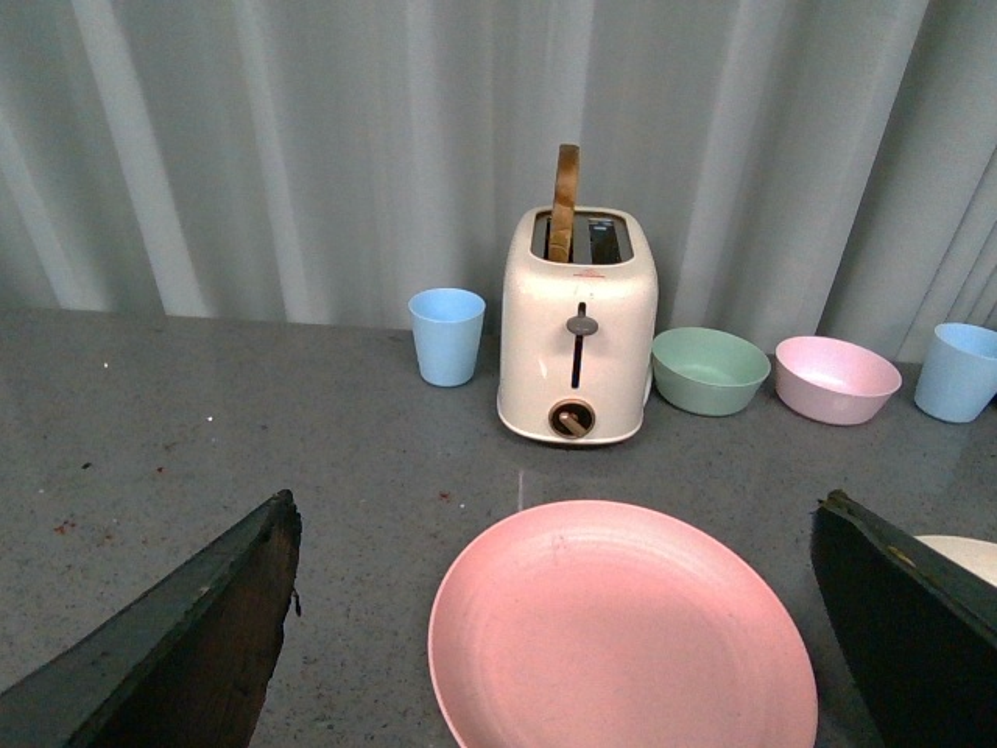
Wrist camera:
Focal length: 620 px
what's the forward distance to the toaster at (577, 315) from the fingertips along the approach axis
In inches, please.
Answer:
around 14.7 inches
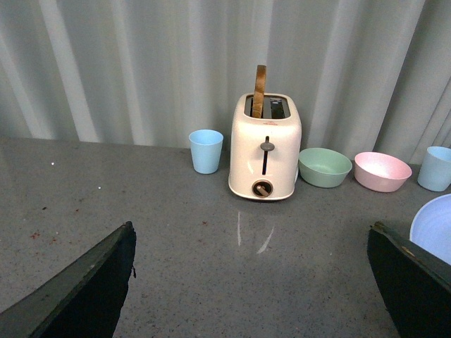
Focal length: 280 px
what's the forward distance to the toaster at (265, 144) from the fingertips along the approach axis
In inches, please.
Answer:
around 14.2 inches
